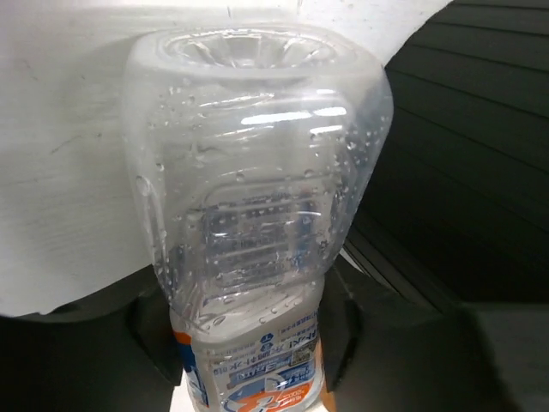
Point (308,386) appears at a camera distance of 12 centimeters.
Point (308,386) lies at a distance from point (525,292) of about 7 centimeters.
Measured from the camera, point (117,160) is 11 centimeters away.
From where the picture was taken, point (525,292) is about 9 centimeters away.
